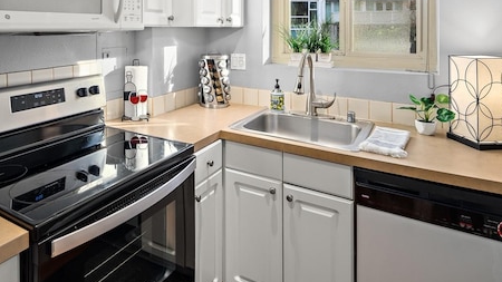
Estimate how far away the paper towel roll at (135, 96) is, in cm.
216.8
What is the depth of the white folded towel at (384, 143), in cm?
170.1
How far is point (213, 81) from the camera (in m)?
2.54
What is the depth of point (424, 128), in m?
1.89
